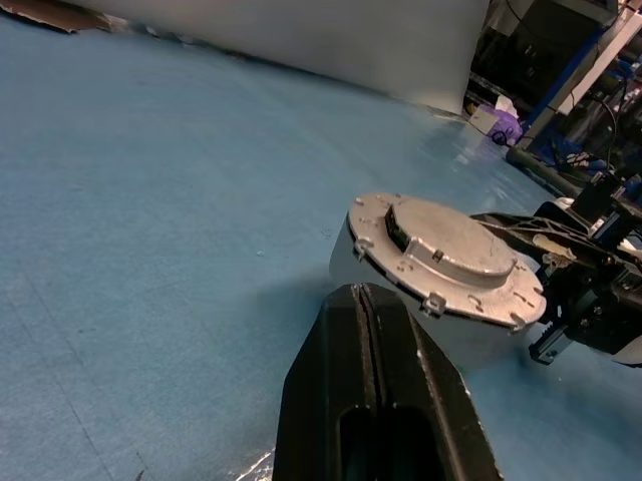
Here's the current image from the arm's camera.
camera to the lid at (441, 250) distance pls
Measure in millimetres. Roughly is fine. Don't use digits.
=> One hundred forty-nine millimetres.
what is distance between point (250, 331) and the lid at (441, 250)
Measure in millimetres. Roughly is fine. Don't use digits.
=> Eighty-nine millimetres.
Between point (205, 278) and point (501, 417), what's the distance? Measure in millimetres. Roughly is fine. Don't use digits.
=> One hundred seventy millimetres.
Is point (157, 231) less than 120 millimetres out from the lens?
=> No.
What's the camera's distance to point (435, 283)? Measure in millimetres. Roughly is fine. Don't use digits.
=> One hundred forty-one millimetres.
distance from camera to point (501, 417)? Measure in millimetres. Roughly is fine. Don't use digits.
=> Two hundred eight millimetres.
